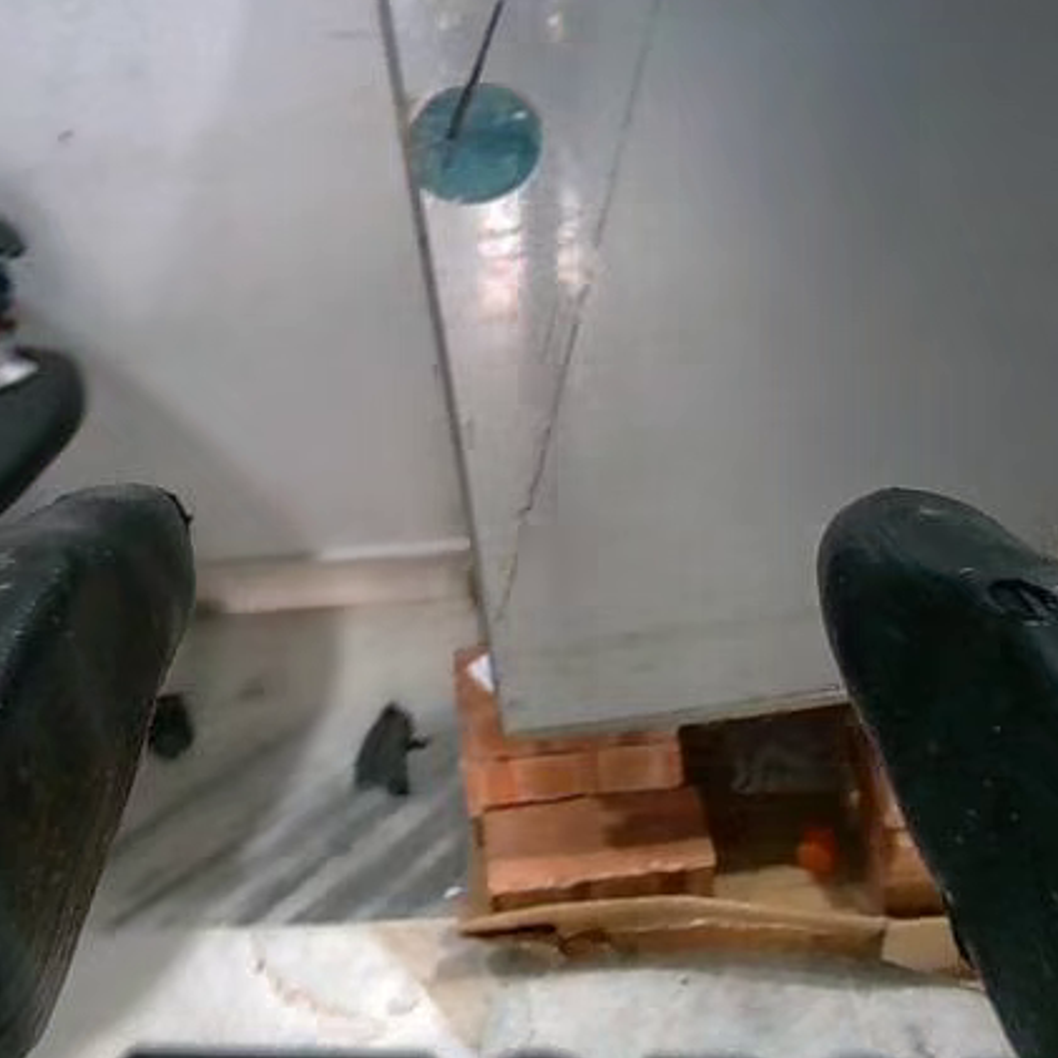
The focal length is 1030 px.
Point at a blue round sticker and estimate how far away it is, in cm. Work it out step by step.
Pixel: (478, 152)
Opposite edges: (413, 143), (541, 143)
Size in the image = 541 − 413 = 128 px
Actual size ≈ 7.5 cm
Distance from the camera = focal length × actual size / size in the image = 1030 × 7.5 / 128 = 60.4 cm
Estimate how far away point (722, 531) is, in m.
0.749
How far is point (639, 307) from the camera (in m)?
0.656
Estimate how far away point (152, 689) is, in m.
0.094
